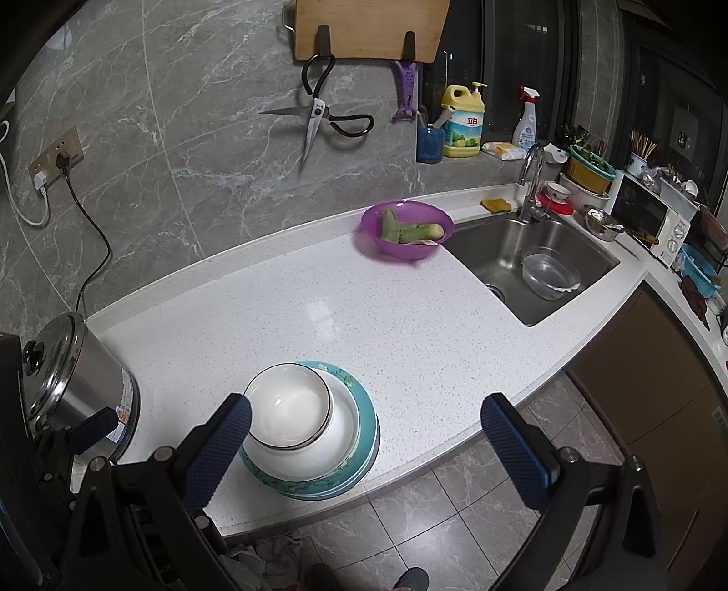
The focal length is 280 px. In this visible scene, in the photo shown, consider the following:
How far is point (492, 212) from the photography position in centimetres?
83.0

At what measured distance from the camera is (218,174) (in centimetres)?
48.0

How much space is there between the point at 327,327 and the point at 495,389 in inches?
12.53

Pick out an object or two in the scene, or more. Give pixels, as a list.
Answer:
- wooden cutting board (368, 27)
- clear bowl (548, 272)

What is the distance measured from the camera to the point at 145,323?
0.525 metres

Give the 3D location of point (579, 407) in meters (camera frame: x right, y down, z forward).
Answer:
(1.215, 0.538, 1.179)

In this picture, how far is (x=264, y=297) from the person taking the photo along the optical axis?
57.2cm

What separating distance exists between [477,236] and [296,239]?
1.776 feet

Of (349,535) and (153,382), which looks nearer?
(153,382)

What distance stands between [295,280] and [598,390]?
5.127 ft

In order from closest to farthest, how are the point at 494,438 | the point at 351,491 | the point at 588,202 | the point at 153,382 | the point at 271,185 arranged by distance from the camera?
the point at 494,438 < the point at 351,491 < the point at 153,382 < the point at 271,185 < the point at 588,202

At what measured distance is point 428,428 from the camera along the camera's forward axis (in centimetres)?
38.9

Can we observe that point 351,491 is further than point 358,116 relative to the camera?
No

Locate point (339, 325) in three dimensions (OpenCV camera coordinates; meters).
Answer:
(-0.047, 0.024, 0.517)

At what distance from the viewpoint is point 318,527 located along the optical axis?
88.0cm

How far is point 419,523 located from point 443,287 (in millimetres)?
968

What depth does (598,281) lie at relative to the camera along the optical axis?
588mm

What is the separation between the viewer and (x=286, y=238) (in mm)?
649
